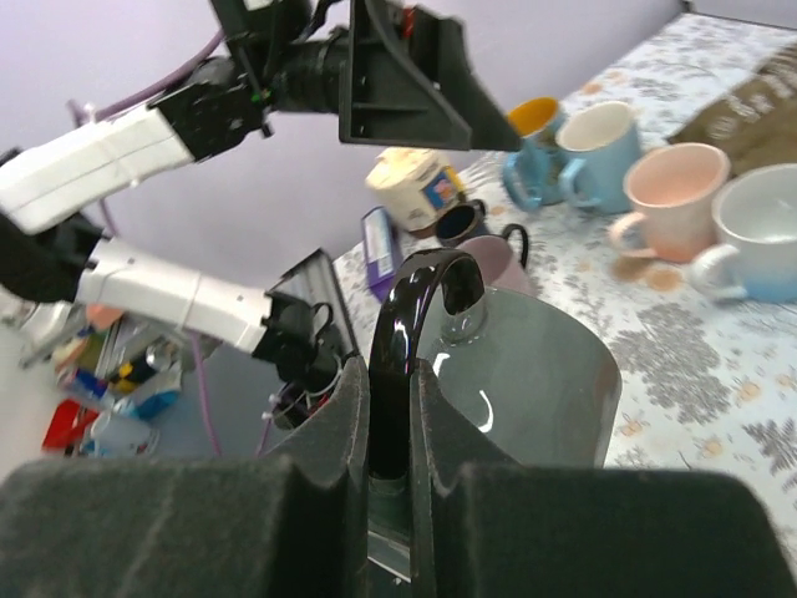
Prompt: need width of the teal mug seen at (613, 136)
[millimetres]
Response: 78 mm

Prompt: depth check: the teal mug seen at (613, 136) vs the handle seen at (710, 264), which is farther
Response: The teal mug

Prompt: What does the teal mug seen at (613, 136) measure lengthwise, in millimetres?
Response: 126 mm

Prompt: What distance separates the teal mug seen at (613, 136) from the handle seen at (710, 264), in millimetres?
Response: 216 mm

